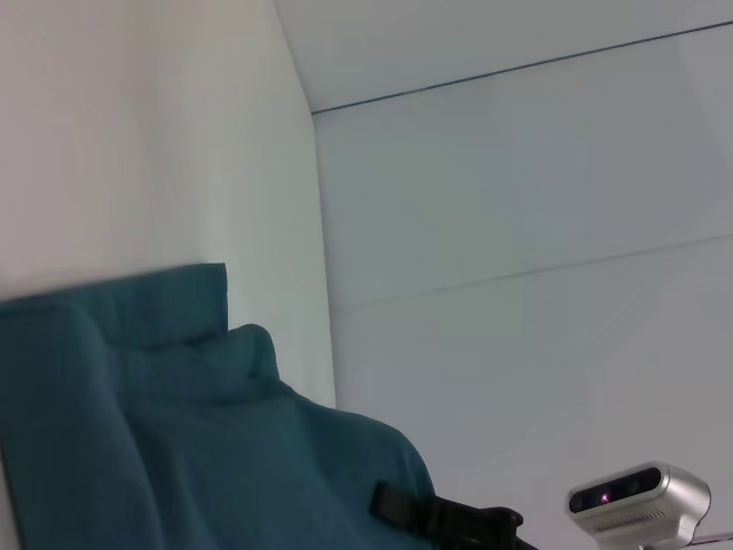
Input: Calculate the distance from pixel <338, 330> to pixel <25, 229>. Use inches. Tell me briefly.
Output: The 3D distance between pixel <338, 330> and pixel <25, 229> comes to 28.4 in.
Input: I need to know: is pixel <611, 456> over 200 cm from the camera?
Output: no
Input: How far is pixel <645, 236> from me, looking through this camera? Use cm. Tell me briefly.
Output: From the viewpoint of this photo, pixel <645, 236> is 95.6 cm away.
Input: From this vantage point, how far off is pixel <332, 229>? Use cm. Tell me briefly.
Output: Pixel <332, 229> sits 106.9 cm from the camera.
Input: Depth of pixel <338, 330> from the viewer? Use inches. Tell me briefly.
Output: The distance between the lens and pixel <338, 330> is 38.7 in.
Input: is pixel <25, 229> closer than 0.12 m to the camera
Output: no
